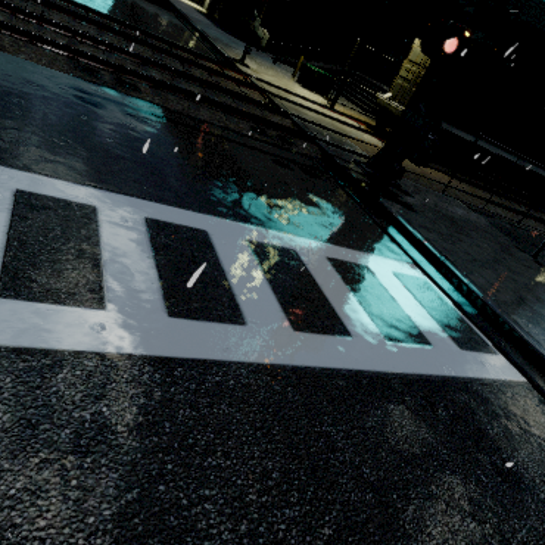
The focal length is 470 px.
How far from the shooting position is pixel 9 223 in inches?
181

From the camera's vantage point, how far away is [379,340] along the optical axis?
227 inches

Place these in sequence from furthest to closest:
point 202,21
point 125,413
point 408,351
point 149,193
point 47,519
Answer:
point 202,21
point 149,193
point 408,351
point 125,413
point 47,519

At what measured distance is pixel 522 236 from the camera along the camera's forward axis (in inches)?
615

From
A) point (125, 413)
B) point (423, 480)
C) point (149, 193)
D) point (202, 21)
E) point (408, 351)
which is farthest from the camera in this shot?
point (202, 21)

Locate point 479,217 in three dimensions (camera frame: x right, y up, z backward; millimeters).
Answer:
(6356, 1724, -14223)

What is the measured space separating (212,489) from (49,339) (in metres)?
1.65

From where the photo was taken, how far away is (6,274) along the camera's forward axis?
4.00 meters

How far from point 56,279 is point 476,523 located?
13.5ft

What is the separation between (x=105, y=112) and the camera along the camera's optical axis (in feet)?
27.4

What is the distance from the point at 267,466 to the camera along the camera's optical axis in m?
3.53

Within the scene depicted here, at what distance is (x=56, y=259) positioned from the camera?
4.44 m

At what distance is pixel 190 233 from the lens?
5.98 m

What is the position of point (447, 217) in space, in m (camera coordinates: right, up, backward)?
(4.58, 1.47, -12.18)

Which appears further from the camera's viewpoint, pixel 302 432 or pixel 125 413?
pixel 302 432

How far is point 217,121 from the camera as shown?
1107 centimetres

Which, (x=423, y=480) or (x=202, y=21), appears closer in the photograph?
(x=423, y=480)

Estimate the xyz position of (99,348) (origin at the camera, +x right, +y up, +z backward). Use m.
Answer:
(-1.35, -0.58, -3.77)

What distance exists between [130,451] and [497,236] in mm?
12315

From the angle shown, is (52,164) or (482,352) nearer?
(52,164)

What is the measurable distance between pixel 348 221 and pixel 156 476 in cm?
686

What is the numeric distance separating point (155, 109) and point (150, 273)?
6.15 metres

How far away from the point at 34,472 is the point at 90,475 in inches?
12.1
